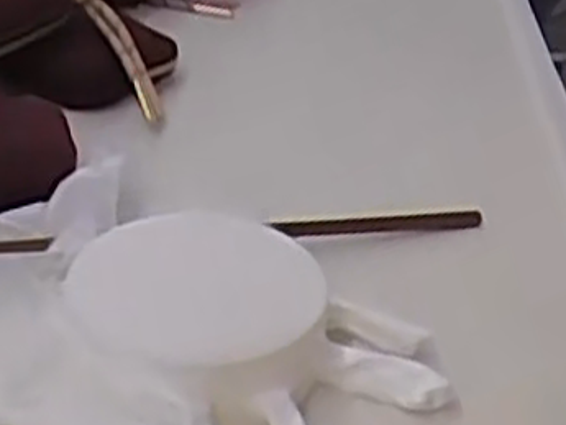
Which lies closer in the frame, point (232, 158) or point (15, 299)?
point (15, 299)

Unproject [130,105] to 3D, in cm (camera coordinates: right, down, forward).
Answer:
(-7.9, -5.5, 60.1)

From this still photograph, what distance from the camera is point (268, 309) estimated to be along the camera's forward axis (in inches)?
16.30

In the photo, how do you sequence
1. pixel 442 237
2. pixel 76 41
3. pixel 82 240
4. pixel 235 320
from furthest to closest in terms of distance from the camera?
1. pixel 76 41
2. pixel 442 237
3. pixel 82 240
4. pixel 235 320

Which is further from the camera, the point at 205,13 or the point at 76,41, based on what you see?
the point at 205,13

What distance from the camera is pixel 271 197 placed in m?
0.685

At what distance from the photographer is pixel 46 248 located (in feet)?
1.510

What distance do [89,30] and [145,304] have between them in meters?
0.231

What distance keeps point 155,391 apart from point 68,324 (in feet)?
0.171

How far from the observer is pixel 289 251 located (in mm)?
442

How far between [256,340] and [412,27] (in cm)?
46.7

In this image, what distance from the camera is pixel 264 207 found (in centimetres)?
68.9

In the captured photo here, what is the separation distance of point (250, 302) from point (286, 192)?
0.283 m

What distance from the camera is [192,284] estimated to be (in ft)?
1.377

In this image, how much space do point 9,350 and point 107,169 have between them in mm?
89

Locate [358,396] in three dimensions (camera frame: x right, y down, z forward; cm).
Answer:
(2.8, 6.7, 42.6)

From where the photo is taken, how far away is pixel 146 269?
427mm

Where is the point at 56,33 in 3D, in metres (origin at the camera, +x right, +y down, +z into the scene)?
(-0.114, -0.090, 0.585)

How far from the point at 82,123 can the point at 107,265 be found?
0.173 metres

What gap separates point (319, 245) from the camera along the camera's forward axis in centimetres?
50.3

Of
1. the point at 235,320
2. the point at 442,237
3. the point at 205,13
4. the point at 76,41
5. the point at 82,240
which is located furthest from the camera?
the point at 205,13

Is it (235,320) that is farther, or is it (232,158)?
(232,158)

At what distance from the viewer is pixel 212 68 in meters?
0.651
